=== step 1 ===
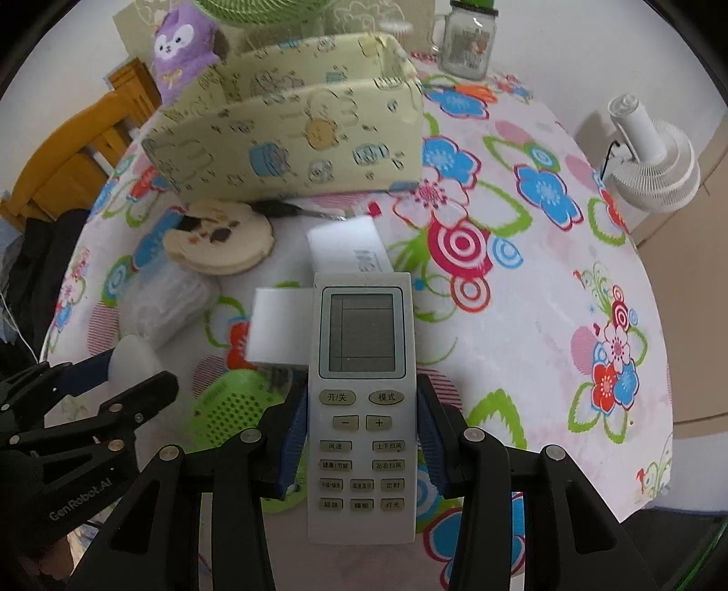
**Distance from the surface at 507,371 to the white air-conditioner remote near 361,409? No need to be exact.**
about 111 millimetres

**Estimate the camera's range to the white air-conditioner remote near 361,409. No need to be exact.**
about 103 millimetres

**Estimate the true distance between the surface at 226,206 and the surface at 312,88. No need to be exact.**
about 116 millimetres

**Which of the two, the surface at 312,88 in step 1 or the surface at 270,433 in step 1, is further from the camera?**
the surface at 312,88 in step 1

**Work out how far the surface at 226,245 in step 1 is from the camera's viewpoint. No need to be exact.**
about 171 millimetres

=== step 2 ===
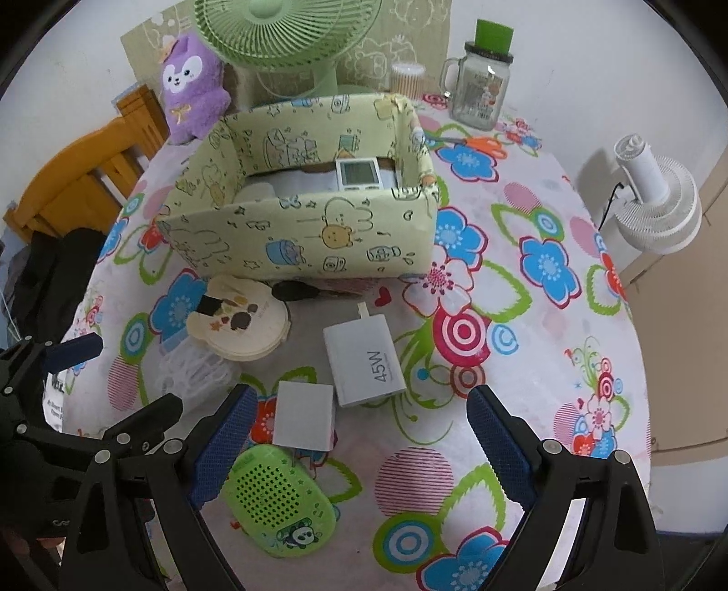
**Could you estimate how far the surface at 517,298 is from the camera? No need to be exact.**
about 225 millimetres

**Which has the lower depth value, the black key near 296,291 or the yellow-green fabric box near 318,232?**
the yellow-green fabric box

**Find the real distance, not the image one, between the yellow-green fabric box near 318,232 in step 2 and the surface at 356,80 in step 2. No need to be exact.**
about 426 millimetres

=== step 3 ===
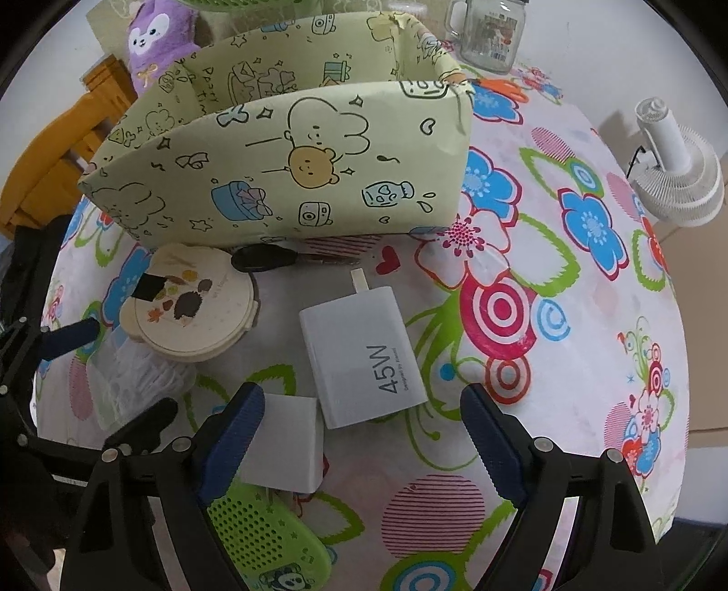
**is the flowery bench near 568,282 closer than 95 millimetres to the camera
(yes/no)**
no

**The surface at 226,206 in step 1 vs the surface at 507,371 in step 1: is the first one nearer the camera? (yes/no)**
no

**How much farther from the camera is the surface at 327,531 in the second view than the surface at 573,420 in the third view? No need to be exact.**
25 millimetres

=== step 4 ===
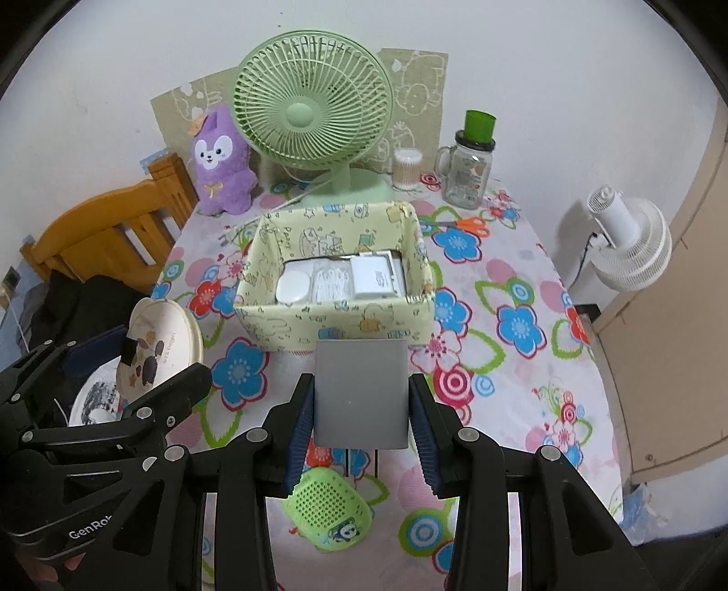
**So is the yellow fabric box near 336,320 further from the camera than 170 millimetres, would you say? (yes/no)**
yes

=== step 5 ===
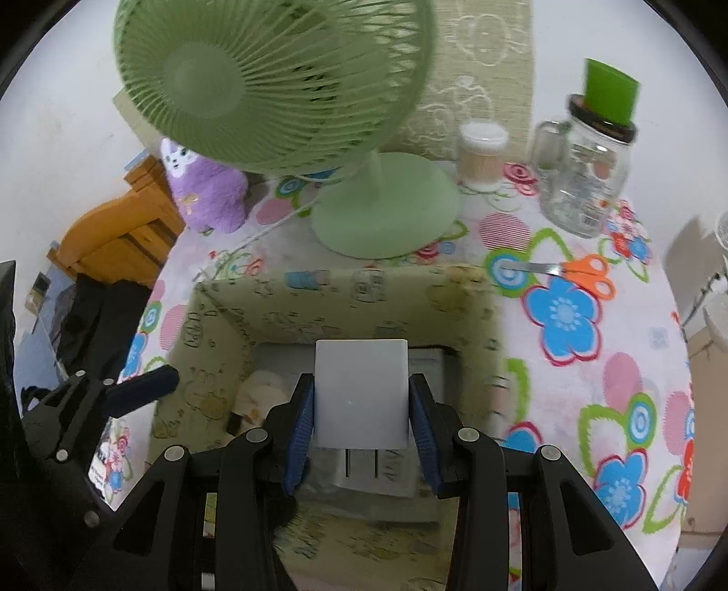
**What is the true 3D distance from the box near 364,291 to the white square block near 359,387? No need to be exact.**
about 57 millimetres

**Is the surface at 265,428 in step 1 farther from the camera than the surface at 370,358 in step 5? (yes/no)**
no

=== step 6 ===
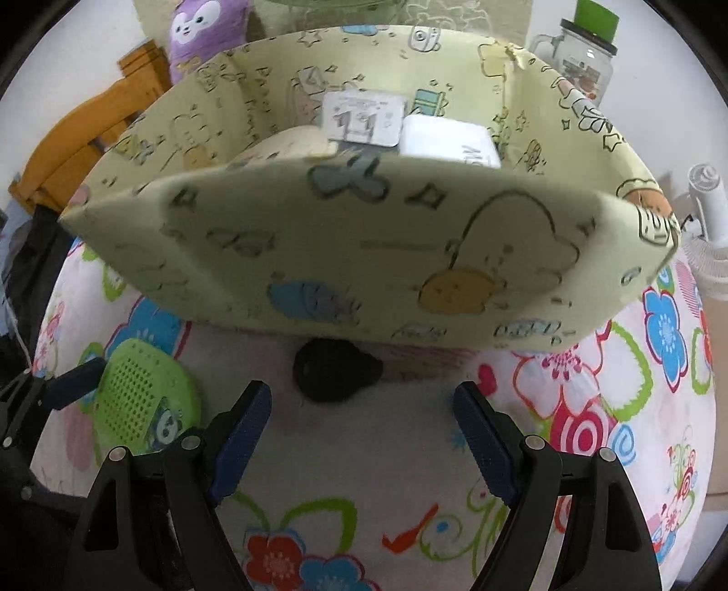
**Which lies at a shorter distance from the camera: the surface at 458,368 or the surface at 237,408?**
the surface at 237,408

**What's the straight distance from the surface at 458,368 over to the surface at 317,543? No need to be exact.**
about 102 millimetres

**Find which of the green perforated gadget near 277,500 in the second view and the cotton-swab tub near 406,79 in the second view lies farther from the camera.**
the cotton-swab tub

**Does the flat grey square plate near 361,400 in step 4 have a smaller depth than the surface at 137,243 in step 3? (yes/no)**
yes

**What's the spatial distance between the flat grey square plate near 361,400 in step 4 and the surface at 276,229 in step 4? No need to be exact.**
about 303 millimetres

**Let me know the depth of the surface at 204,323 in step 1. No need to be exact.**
about 180 millimetres

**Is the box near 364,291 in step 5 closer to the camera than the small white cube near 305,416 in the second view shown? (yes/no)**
yes

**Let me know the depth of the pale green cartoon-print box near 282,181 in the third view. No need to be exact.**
about 106 millimetres

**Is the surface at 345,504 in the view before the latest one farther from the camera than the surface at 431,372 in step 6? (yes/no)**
yes

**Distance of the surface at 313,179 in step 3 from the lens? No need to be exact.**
about 107 millimetres

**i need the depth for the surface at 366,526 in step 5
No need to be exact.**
about 138 millimetres

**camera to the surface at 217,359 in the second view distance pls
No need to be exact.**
about 189 millimetres

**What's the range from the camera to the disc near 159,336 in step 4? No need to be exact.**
about 129 millimetres

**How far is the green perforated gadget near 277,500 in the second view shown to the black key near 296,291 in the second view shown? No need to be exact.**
about 167 millimetres

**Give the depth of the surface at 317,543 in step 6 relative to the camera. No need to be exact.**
about 90 millimetres

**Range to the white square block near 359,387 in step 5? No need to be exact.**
about 108 millimetres

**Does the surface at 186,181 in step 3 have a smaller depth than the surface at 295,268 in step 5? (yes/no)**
yes

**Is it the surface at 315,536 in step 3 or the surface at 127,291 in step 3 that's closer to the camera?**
the surface at 315,536 in step 3

